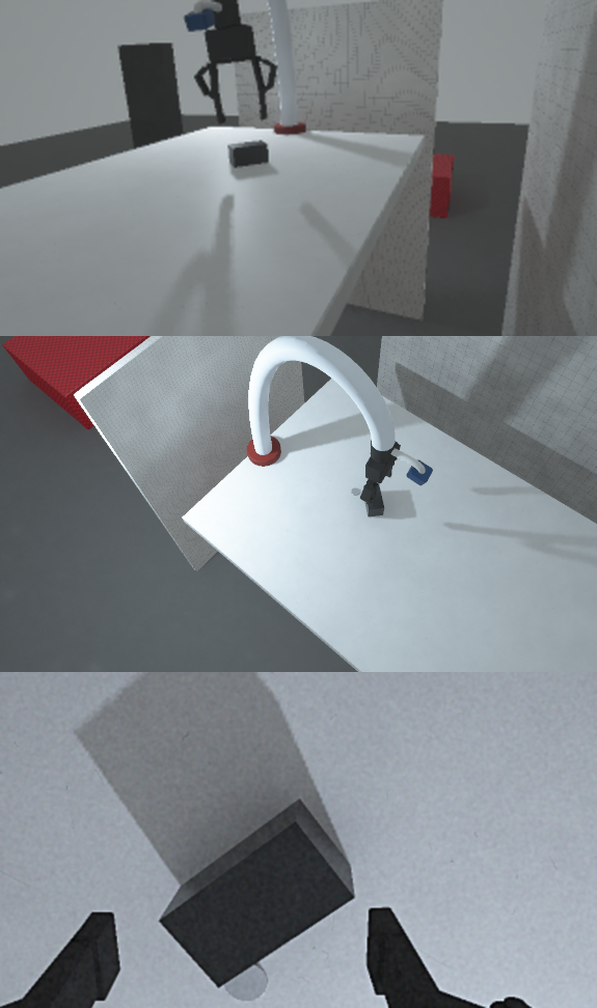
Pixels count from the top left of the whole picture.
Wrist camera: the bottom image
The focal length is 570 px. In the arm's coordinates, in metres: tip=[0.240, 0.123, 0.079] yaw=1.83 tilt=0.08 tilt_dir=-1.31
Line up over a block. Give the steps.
Block: at (260, 895)
Going straight down, the gripper lands at: (258, 884)
Offset right in the image ≈ 0.001 m
Offset up in the image ≈ -0.004 m
Image right, in the arm's axes = (cos(yaw), sin(yaw)) = (cos(1.83), sin(1.83)) = (-0.256, 0.967)
Image up, in the arm's axes = (-sin(yaw), cos(yaw)) = (-0.967, -0.256)
Move = offset right * image right + offset up * image up = 0.001 * (-0.256, 0.967) + (-0.004) * (-0.967, -0.256) = (0.004, 0.002) m
New position = tip + move = (0.240, 0.123) + (0.004, 0.002) = (0.244, 0.125) m
Distance to move = sqrt(0.004^2 + 0.002^2) = 0.004 m
Lined up to begin with (within 0.02 m)? 0.004 < 0.02, so yes
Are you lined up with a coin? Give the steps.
Coin: at (249, 984)
Going straight down, the gripper lands at: (258, 884)
Offset right in the image ≈ -0.010 m
Offset up in the image ≈ -0.066 m
Image right, in the arm's axes = (cos(yaw), sin(yaw)) = (cos(1.83), sin(1.83)) = (-0.256, 0.967)
Image up, in the arm's axes = (-sin(yaw), cos(yaw)) = (-0.967, -0.256)
Move = offset right * image right + offset up * image up = -0.010 * (-0.256, 0.967) + (-0.066) * (-0.967, -0.256) = (0.066, 0.007) m
New position = tip + move = (0.240, 0.123) + (0.066, 0.007) = (0.306, 0.130) m
Distance to move = sqrt(0.066^2 + 0.007^2) = 0.066 m
Lined up (within 0.02 m)? 0.066 >= 0.02, so no
